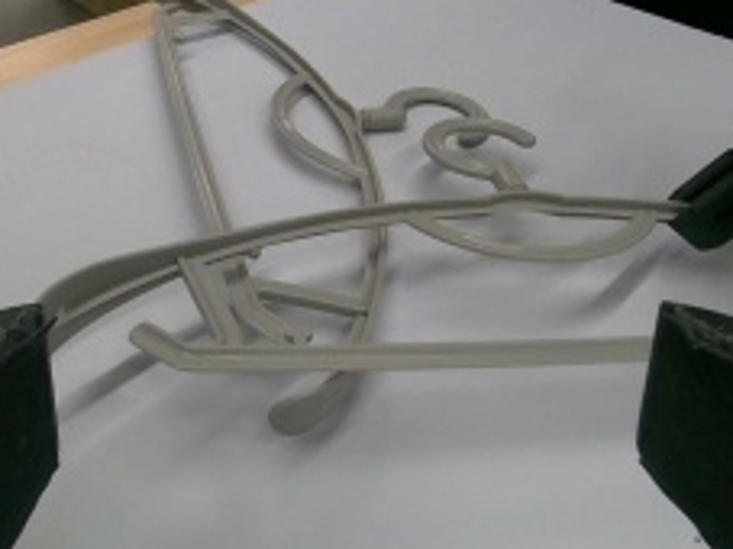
The distance between the camera and the spot at pixel (53,266) comes out to 31 centimeters.
The depth at the spot at pixel (114,411) is 26 centimeters.
Of the two, the spot at pixel (295,205) and the spot at pixel (566,20), the farther is the spot at pixel (566,20).
Taking depth into account, the spot at pixel (479,211) and the spot at pixel (295,205) are 9 centimeters apart.
Straight-line distance, the spot at pixel (114,411) to the spot at pixel (579,14): 49 centimeters.
